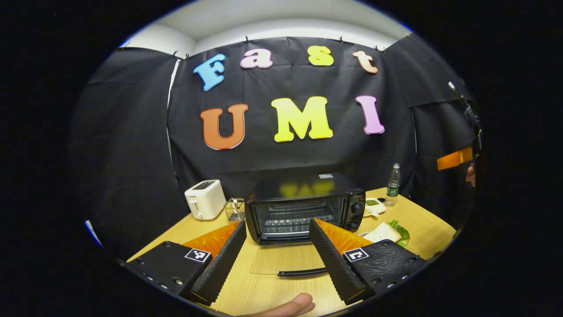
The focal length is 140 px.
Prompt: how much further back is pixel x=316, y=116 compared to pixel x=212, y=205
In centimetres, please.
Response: 22.9 centimetres.

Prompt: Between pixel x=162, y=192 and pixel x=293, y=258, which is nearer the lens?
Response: Pixel x=293, y=258.

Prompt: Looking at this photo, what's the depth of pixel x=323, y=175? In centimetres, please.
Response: 50.5 centimetres.

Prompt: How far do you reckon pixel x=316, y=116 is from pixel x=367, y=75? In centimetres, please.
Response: 55.5 centimetres.

